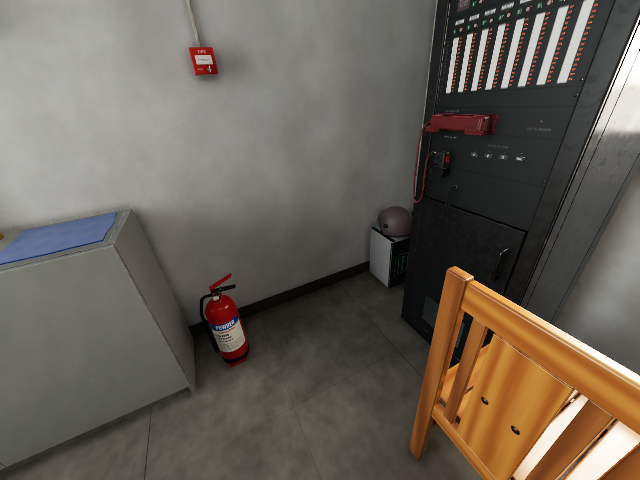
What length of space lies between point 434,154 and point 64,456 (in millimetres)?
1967

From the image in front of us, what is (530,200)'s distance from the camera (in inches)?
29.86

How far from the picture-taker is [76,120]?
0.94 m

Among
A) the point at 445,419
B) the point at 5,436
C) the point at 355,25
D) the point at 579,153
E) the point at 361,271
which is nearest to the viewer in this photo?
the point at 579,153

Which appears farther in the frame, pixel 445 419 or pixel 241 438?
pixel 241 438

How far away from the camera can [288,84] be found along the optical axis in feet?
3.93

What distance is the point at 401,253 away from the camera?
1682mm

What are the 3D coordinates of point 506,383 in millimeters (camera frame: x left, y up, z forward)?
(-374, -287, 503)

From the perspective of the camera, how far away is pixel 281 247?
155.5cm

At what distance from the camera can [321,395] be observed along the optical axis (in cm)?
117.7

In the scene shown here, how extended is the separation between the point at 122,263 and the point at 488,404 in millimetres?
1116

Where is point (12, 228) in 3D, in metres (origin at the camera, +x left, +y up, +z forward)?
(1.201, 0.045, 0.980)

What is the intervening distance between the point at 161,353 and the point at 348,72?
1582 mm

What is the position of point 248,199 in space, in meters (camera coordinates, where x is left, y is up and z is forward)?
(0.382, 0.216, 1.341)

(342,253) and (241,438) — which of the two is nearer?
(241,438)

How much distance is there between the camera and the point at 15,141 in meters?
0.89

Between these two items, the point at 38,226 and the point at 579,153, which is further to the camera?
the point at 38,226

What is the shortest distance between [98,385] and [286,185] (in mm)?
1183

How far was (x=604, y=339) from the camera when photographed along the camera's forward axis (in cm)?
109.8

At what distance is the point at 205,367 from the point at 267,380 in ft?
1.19

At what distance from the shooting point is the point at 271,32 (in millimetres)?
1085

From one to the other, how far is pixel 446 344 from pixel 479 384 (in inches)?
3.90

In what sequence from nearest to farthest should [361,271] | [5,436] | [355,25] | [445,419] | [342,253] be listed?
[445,419] < [5,436] < [355,25] < [342,253] < [361,271]
